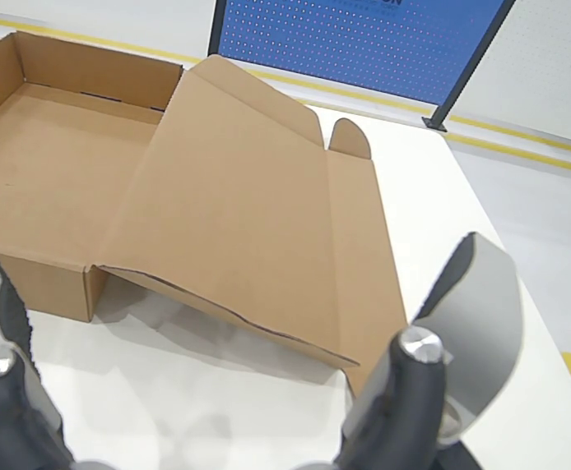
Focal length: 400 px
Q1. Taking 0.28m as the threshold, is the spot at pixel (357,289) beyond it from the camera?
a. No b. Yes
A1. b

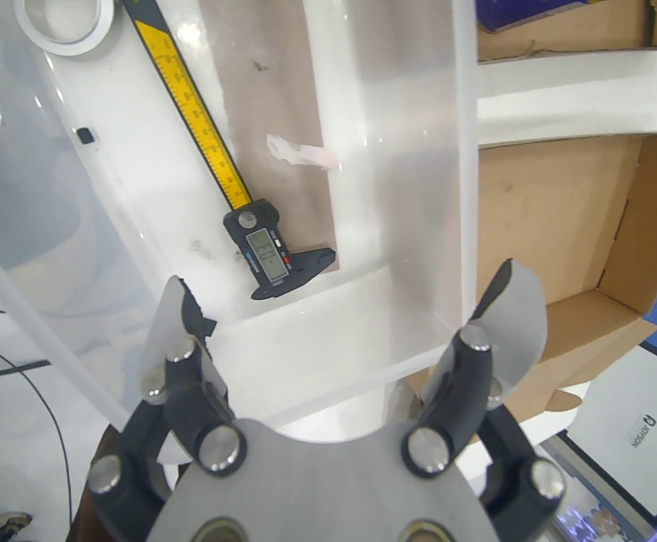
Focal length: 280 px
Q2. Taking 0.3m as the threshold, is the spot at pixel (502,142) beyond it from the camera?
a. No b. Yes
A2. a

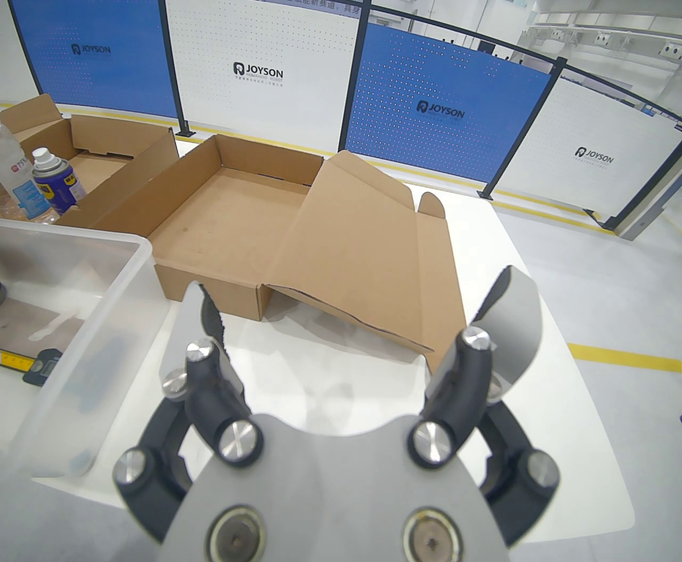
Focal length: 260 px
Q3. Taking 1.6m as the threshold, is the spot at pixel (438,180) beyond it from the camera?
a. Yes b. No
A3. a

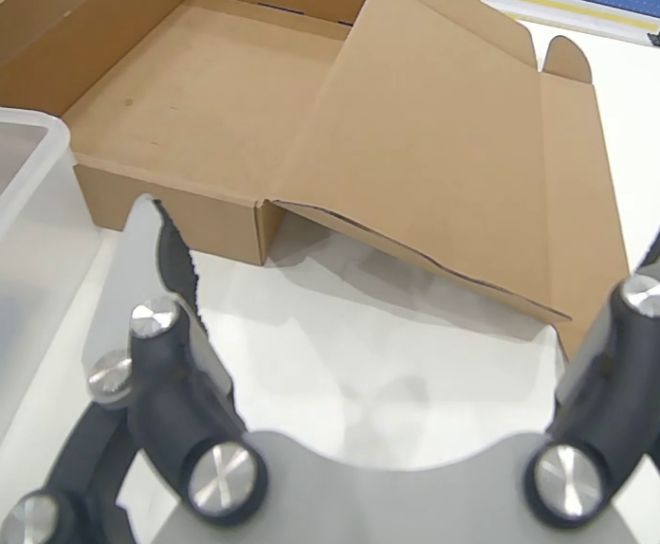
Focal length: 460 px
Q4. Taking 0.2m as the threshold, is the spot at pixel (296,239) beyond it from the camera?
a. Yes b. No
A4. a

